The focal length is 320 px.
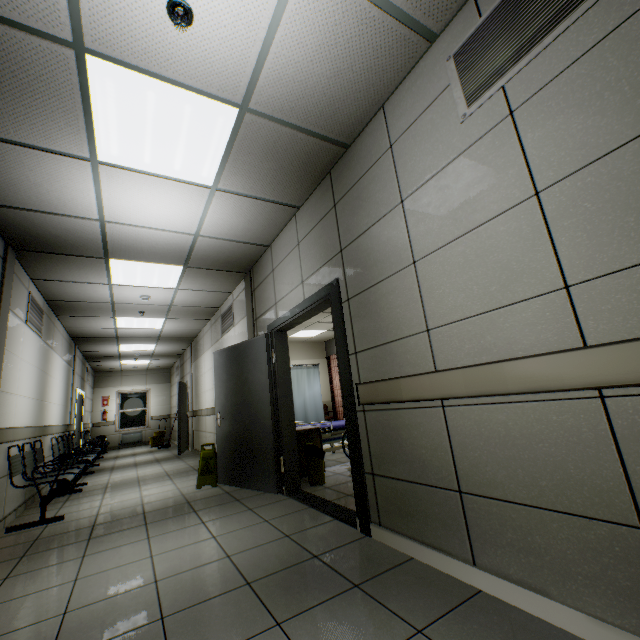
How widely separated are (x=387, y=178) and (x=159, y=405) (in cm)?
1541

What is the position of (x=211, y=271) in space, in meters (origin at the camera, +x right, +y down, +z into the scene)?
(-1.76, -0.79, 5.20)

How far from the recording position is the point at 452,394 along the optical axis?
1.89 meters

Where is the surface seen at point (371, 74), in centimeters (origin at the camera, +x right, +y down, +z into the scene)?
(37, -175, 228)

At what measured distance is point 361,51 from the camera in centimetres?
212

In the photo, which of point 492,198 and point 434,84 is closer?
point 492,198

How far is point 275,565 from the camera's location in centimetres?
226

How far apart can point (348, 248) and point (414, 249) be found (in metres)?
0.81

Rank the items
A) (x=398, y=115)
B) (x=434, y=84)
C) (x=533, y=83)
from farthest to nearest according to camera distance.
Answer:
(x=398, y=115)
(x=434, y=84)
(x=533, y=83)

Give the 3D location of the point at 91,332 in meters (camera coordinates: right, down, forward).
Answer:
(-5.59, 0.31, 7.83)

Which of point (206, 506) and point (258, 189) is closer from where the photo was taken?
point (258, 189)

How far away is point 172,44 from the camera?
1.96 m

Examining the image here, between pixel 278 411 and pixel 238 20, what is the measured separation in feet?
12.3

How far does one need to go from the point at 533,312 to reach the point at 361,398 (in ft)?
4.75

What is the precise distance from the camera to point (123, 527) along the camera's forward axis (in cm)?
344

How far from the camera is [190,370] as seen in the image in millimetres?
10227

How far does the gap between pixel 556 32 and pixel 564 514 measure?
2.22m

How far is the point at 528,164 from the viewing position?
1.60 m

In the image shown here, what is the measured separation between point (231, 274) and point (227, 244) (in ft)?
3.46

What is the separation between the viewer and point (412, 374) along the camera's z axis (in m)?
2.17

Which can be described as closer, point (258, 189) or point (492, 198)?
point (492, 198)

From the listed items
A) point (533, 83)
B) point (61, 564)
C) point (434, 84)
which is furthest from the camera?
point (61, 564)

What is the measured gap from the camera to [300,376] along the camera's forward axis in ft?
23.7
